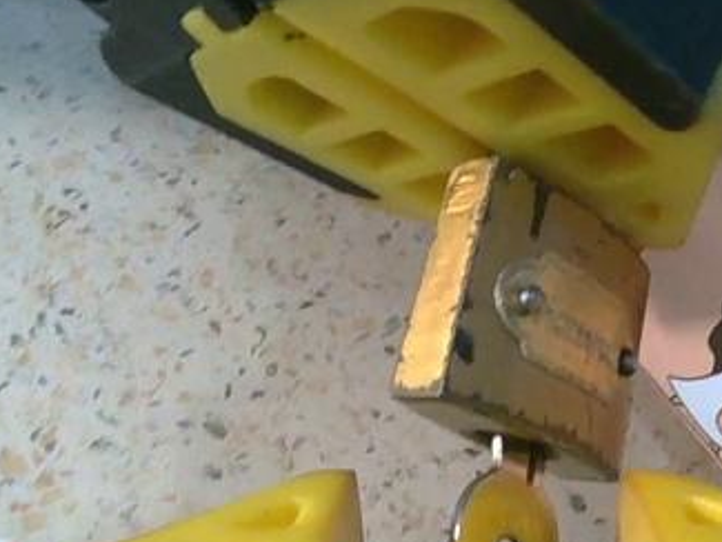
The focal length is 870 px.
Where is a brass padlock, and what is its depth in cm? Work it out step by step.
Position in the image: (529, 307)
Edge pixels: (503, 436), (569, 199)
Size in pixels = sqrt((569 - 503)^2 + (436 - 199)^2) = 246 px
Actual size: about 2.5 cm
Depth = focal length * actual size / size in pixels = 870 * 2.5 / 246 = 8.8 cm
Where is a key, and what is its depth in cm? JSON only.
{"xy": [505, 523], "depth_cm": 8.9}
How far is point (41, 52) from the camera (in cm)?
19.4
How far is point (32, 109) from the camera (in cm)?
18.4
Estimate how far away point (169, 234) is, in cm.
17.7
